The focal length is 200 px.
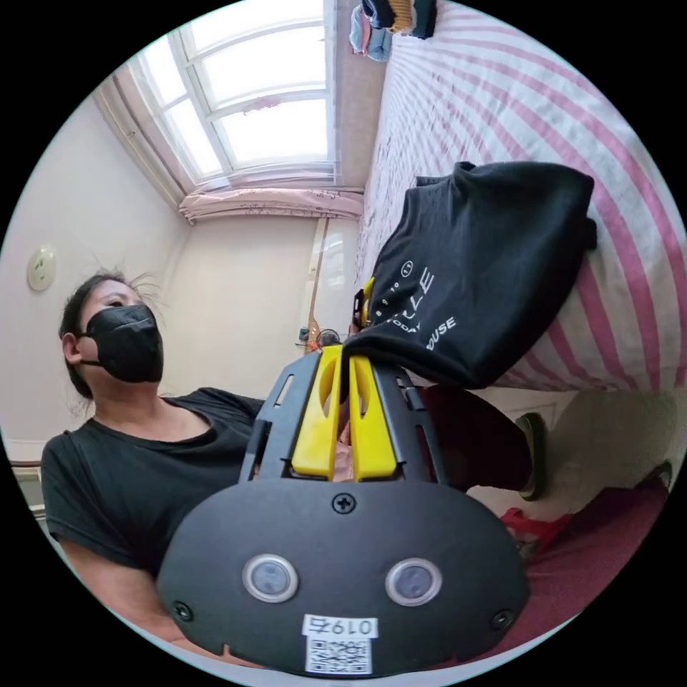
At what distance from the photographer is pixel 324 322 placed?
228.7 centimetres

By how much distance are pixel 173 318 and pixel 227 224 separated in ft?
5.648

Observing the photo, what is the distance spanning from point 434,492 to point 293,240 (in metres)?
3.051

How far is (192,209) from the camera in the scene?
2.251 metres

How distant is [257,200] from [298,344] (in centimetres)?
212.6

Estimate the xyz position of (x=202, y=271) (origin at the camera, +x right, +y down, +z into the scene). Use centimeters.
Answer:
(-214.8, -116.6, 244.6)

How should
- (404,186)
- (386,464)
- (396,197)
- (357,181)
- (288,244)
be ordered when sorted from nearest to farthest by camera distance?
(386,464), (404,186), (396,197), (357,181), (288,244)

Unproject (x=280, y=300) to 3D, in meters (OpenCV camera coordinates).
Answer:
(-0.820, -0.616, 2.415)

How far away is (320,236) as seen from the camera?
2.526m

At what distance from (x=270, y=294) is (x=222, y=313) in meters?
0.715

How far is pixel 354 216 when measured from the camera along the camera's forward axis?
7.839ft

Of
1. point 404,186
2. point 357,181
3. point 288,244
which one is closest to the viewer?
point 404,186

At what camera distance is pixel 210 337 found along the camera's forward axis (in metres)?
2.301

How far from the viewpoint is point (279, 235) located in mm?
2555

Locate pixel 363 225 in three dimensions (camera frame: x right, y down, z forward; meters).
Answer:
(0.207, -1.391, 2.019)

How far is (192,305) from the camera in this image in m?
2.359

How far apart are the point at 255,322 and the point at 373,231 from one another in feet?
5.781

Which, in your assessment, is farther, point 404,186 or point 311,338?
point 311,338

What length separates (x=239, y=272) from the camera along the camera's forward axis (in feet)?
8.057

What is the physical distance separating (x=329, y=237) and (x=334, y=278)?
65.3cm

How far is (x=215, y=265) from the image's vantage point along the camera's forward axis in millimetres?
2465

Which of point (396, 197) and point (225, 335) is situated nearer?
point (396, 197)

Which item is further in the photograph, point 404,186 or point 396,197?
point 396,197
